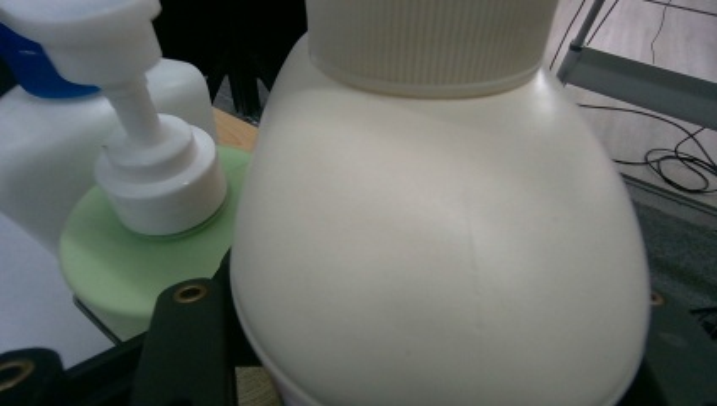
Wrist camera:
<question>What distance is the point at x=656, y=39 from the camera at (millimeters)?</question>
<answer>Approximately 2102 millimeters.</answer>
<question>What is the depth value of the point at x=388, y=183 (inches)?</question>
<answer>Approximately 2.4 inches.</answer>
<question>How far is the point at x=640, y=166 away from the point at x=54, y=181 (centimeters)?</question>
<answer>Approximately 183.9 centimeters.</answer>
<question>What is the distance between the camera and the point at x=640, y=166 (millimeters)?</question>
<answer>Approximately 1475 millimeters.</answer>
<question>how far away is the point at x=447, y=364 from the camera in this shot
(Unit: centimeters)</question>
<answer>Approximately 5.3 centimeters.</answer>
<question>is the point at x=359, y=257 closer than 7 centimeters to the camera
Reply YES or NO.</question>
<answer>YES.</answer>
